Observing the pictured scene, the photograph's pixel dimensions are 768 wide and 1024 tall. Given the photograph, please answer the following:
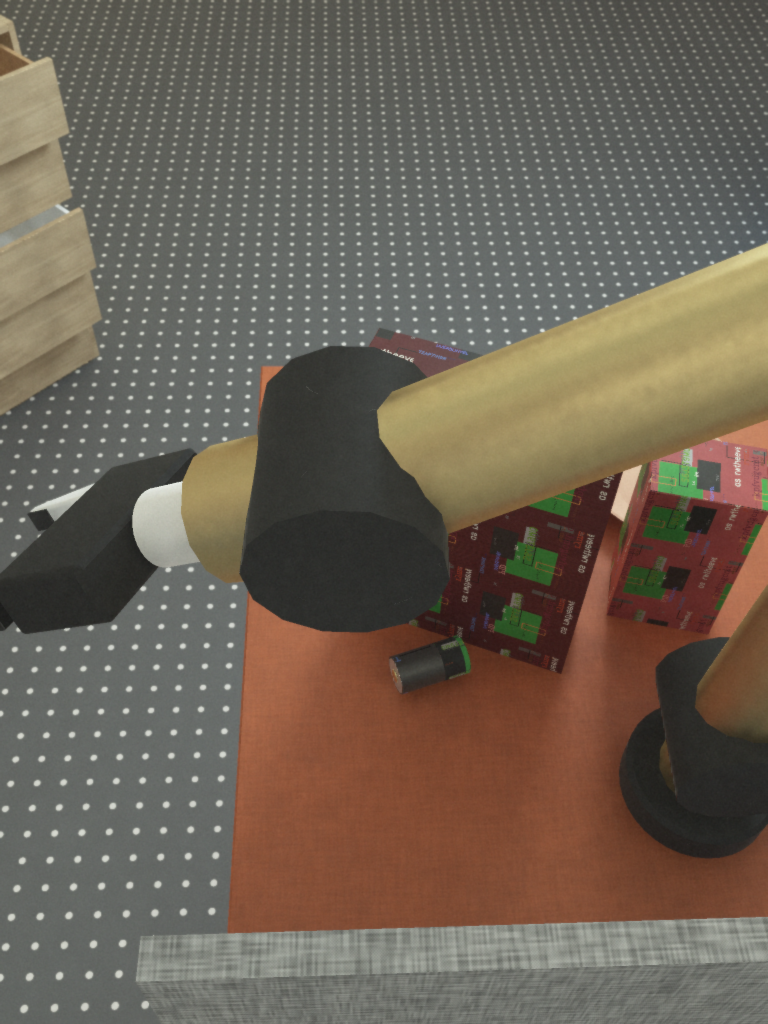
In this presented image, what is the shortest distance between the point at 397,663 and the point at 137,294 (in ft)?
6.302

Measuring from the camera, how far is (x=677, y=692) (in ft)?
2.348

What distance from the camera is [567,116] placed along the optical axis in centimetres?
310.1

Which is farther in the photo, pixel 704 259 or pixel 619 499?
pixel 704 259

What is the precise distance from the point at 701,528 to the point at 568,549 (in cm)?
12.4

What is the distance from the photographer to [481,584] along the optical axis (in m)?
0.809

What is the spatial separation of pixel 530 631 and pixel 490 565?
82mm

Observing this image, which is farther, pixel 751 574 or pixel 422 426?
pixel 751 574

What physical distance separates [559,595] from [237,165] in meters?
2.423

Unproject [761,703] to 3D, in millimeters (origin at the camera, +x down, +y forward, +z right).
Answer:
(120, 637, 237)

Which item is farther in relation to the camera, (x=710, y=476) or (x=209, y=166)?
(x=209, y=166)

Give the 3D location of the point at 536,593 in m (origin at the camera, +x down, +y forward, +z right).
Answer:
(0.064, 0.792, 0.119)

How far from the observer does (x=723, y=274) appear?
1.308 feet

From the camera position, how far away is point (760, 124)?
3.095 metres

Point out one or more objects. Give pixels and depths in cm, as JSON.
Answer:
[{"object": "box", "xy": [688, 534], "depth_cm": 79.7}]

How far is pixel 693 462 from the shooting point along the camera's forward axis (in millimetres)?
789

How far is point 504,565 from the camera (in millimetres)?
780

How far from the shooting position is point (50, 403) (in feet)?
7.450
